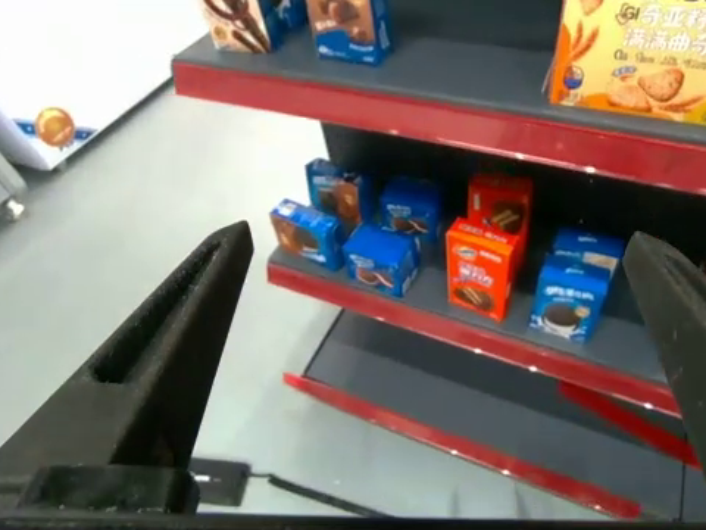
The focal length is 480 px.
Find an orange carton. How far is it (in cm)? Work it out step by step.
Pixel: (480, 248)
Endpoints: (448, 263), (513, 276)
Apparent size = sqrt((513 - 448)^2 + (276 - 263)^2) = 66 px
Real size: about 10.6 cm
Depth = focal length * real size / apparent size = 480 * 10.6 / 66 = 77.1 cm
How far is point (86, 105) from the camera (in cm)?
216.9
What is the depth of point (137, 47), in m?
2.312
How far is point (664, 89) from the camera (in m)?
0.435
